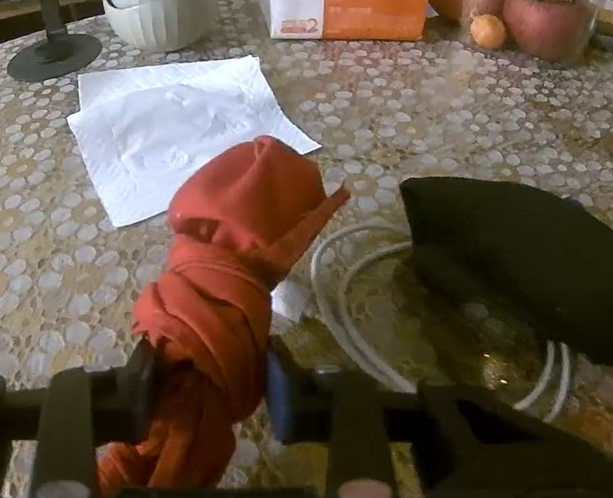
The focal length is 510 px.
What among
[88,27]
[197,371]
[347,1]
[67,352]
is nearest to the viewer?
[197,371]

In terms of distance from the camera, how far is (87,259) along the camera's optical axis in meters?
0.228

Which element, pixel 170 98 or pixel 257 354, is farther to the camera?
pixel 170 98

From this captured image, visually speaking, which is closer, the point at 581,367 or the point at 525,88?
the point at 581,367

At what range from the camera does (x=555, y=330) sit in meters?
0.186

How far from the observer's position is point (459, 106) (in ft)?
1.111

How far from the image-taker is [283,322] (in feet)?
0.704

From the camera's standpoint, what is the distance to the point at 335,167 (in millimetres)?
284

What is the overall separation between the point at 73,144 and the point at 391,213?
0.627 ft

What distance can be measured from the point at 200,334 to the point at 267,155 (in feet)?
0.218

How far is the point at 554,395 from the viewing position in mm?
198

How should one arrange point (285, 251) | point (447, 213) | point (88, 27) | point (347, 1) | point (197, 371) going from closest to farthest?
point (197, 371)
point (285, 251)
point (447, 213)
point (347, 1)
point (88, 27)

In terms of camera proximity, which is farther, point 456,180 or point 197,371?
point 456,180

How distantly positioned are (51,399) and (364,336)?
15.1 cm

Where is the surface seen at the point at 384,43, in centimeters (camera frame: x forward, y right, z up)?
(39.6, 6.9, 16.6)

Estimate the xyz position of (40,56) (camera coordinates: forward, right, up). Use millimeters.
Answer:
(352, -211, 156)

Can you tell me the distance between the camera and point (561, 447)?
7.1cm

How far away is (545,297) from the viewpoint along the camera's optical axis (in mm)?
186

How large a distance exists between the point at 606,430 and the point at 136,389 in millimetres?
197

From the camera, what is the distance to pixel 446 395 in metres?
0.092

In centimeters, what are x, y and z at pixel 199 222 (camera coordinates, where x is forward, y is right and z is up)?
(15.9, -3.3, 0.8)

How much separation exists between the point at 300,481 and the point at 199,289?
0.272 feet

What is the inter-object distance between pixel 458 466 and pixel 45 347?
182 mm
